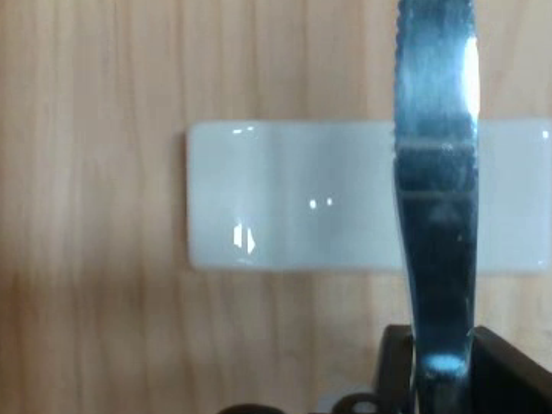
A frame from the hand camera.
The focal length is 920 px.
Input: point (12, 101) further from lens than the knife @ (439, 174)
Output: yes
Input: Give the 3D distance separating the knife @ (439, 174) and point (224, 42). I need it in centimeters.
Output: It comes to 15.2 cm.
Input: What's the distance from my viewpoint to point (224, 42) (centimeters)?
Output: Maybe 28.9 cm.
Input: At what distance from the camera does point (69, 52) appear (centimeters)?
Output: The depth is 29.7 cm.
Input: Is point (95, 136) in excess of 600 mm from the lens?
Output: no
